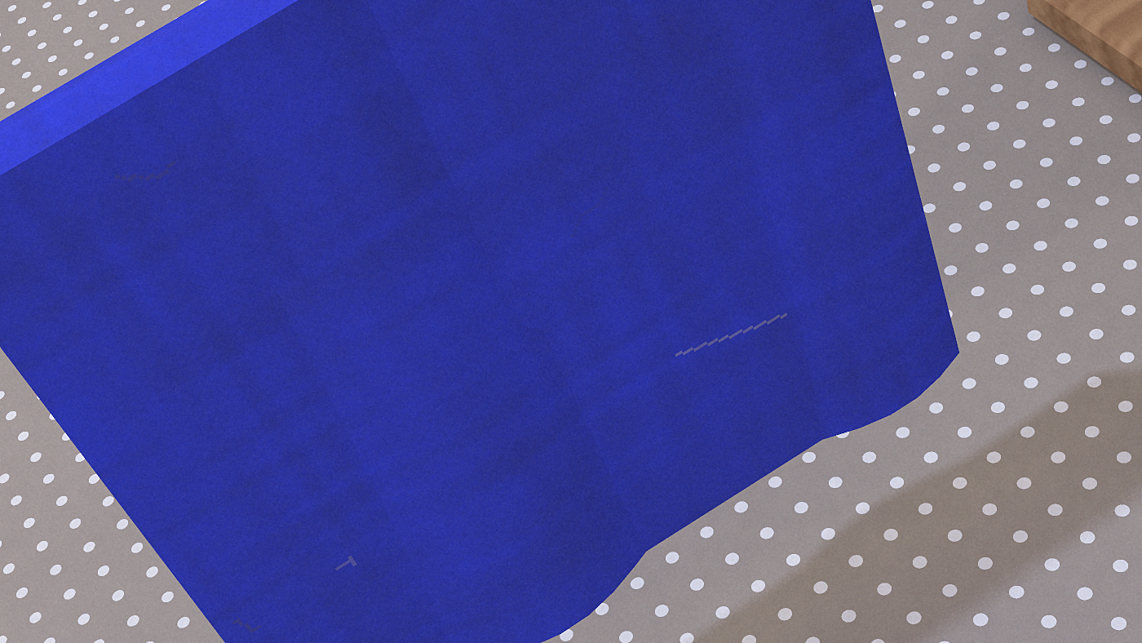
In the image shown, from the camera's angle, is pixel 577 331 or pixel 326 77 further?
pixel 577 331

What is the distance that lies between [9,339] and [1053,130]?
0.830ft

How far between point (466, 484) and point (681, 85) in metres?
0.07

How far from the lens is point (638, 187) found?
0.30m

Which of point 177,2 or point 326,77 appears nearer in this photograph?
point 326,77

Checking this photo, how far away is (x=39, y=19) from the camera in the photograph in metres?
0.57

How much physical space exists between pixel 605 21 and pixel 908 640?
5.55 inches

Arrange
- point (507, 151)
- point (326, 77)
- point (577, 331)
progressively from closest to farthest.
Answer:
point (326, 77), point (507, 151), point (577, 331)

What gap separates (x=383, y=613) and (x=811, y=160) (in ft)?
0.34

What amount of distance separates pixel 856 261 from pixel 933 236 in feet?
0.33

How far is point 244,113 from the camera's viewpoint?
0.26 meters

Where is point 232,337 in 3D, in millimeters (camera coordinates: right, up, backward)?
(-48, -2, -277)

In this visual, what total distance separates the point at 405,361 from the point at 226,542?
0.04m

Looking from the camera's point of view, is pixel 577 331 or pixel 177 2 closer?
pixel 577 331

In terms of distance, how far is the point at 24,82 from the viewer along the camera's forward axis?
552 mm

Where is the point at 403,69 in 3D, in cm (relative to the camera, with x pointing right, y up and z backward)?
(-2.3, 3.4, -26.6)

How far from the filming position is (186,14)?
0.844 feet

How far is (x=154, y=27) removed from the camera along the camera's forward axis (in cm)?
55.2

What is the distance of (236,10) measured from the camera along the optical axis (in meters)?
0.25

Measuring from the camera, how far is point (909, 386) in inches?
13.71

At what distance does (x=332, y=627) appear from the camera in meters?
0.32

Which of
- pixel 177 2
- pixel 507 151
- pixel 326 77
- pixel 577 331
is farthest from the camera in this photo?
pixel 177 2

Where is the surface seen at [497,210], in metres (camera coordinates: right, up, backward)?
(-0.011, 0.016, -0.287)
